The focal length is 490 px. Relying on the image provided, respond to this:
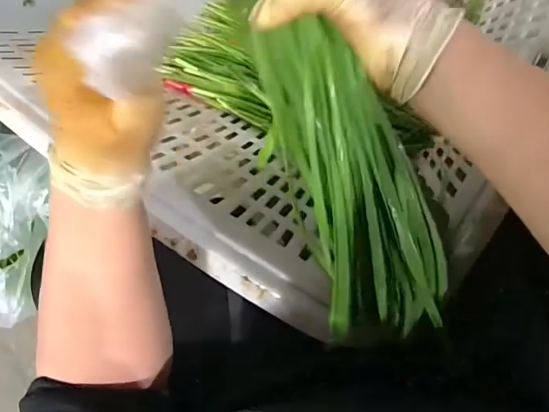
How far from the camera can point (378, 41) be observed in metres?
0.257

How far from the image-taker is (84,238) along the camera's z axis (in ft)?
0.871

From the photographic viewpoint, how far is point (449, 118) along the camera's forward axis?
26.9 cm

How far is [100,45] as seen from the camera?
0.556ft

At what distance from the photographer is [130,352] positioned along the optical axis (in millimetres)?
299

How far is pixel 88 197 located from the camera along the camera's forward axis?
0.255 meters

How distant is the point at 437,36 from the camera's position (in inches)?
9.89
